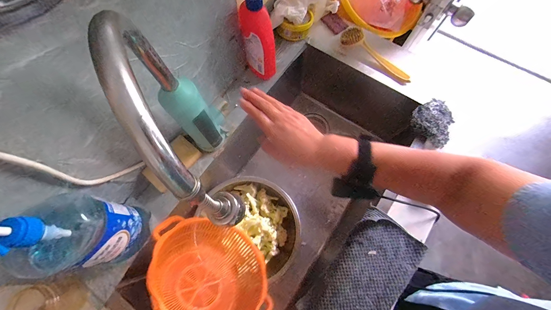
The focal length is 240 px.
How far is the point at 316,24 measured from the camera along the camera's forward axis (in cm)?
63.6

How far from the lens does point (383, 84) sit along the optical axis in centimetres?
58.0

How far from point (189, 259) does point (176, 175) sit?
395 millimetres

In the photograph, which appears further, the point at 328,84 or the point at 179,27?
the point at 328,84

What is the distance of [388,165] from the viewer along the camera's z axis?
343mm

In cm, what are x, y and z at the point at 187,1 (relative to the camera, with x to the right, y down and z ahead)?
(-13.5, -23.7, 36.5)

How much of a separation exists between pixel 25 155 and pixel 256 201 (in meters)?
0.45

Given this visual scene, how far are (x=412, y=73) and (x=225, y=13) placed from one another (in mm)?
2194

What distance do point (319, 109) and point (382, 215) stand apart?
416mm

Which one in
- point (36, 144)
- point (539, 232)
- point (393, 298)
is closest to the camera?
point (539, 232)

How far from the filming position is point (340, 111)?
0.76m

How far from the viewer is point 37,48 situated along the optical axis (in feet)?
0.81

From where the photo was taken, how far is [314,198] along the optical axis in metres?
0.70

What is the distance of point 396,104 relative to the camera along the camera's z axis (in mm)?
603

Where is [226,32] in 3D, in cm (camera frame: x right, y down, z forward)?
(-9.9, -25.1, 48.2)

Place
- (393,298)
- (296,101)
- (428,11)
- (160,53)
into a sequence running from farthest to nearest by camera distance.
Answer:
(296,101) > (428,11) > (393,298) > (160,53)

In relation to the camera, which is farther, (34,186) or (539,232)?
(34,186)

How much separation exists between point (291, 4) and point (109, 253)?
24.78 inches

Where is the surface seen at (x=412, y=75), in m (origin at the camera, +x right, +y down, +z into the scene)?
(1.249, -0.731, 2.167)

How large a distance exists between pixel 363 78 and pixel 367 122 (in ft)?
0.53

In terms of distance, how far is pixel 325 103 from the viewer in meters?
0.77

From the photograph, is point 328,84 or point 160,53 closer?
point 160,53

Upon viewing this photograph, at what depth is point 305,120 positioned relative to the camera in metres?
0.40
